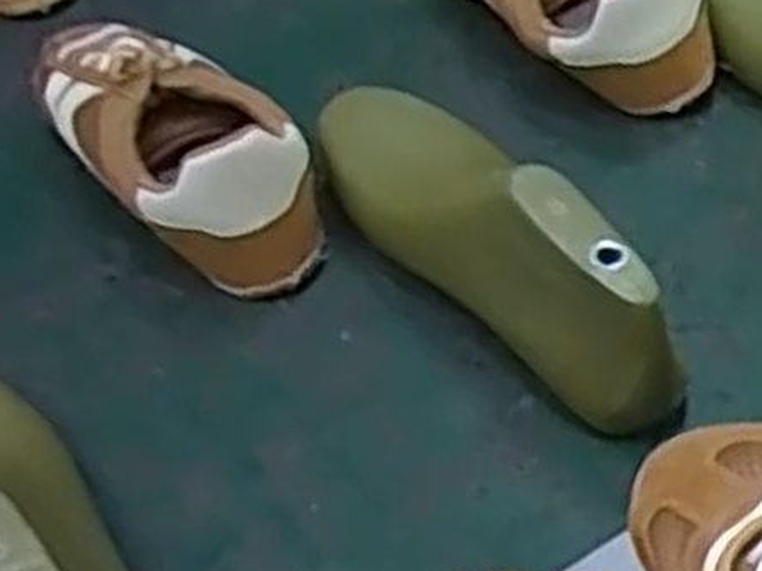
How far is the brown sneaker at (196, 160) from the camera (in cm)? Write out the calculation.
Edge pixels: (54, 32), (319, 263)
Physical span across the view ≈ 17.7 cm
Span in pixels = √((319 − 54)² + (263 − 32)²) = 352 px
Focal length ≈ 1360 px
Distance = focal length × physical span ÷ span in pixels = 1360 × 17.7 ÷ 352 = 68.4 cm
